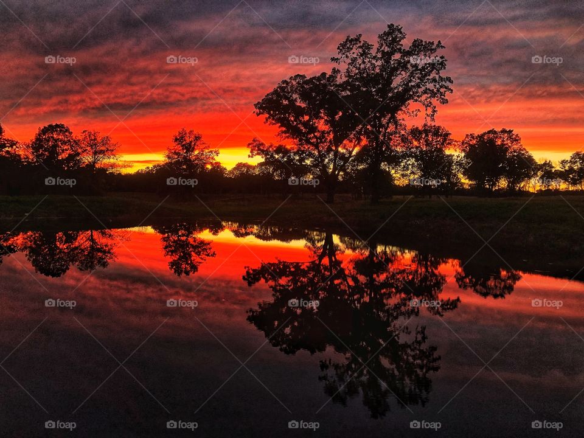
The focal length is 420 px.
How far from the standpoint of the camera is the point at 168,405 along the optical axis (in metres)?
6.84

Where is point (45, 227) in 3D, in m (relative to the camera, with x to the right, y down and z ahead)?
(-22.20, 0.80, 37.56)

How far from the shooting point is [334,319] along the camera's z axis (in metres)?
11.4

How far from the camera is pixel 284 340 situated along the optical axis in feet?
32.3

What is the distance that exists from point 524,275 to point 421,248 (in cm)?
889

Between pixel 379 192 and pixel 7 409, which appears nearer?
pixel 7 409

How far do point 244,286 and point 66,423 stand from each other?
8781mm

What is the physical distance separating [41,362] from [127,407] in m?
2.83

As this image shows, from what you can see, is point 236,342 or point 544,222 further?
point 544,222

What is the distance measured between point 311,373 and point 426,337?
139 inches

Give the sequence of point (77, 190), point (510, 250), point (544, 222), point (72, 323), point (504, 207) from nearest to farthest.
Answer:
point (72, 323), point (510, 250), point (544, 222), point (504, 207), point (77, 190)

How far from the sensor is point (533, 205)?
37562 millimetres

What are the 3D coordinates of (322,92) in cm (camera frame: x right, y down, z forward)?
(423, -1737, 5728)

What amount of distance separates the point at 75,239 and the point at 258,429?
2691cm

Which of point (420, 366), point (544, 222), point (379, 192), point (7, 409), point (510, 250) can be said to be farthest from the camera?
point (379, 192)

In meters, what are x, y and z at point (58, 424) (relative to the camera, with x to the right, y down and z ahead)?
(-3.53, 3.10, 6.29)

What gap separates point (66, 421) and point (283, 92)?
55.6 m

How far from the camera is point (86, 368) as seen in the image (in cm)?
809

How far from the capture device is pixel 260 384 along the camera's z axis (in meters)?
7.59

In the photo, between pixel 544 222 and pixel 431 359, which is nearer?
pixel 431 359

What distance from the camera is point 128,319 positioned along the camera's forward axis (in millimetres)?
11164

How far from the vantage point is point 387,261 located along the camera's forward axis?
21.2 meters

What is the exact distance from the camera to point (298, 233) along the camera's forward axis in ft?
117
